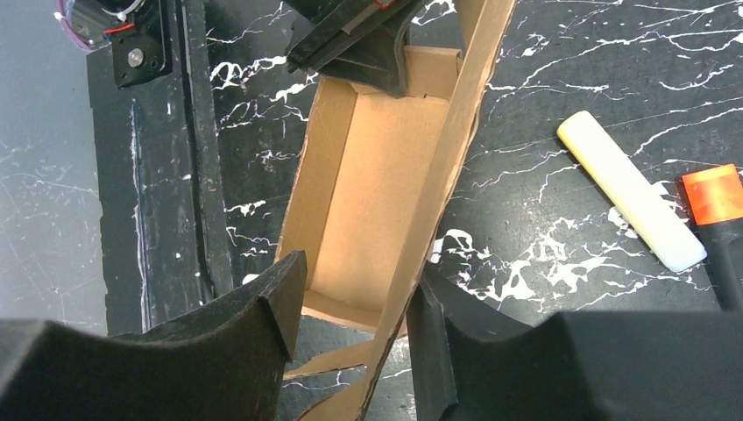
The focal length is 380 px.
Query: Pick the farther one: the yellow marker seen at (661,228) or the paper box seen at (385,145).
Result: The paper box
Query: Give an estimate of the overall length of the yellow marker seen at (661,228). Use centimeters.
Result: Roughly 11.8cm
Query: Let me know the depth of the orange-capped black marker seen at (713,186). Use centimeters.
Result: Roughly 22.8cm
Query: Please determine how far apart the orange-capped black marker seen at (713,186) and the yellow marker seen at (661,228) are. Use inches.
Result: Roughly 1.5in
